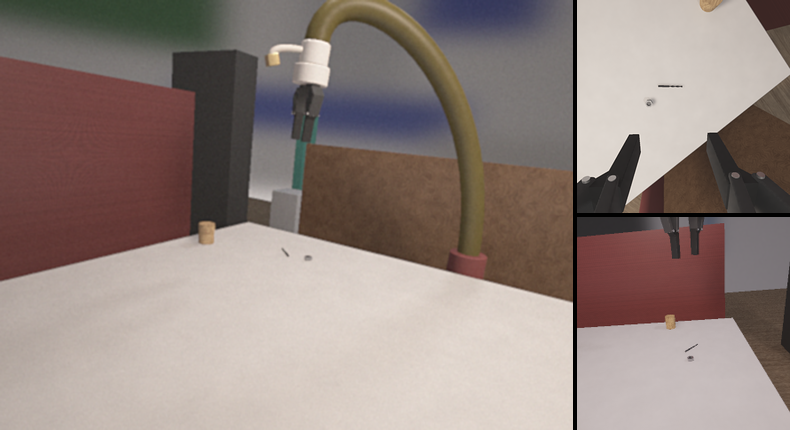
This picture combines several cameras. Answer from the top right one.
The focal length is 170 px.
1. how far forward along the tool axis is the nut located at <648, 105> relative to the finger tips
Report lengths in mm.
258mm
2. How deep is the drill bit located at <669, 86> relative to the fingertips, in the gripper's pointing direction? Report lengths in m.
0.263m
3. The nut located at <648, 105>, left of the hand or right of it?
Left
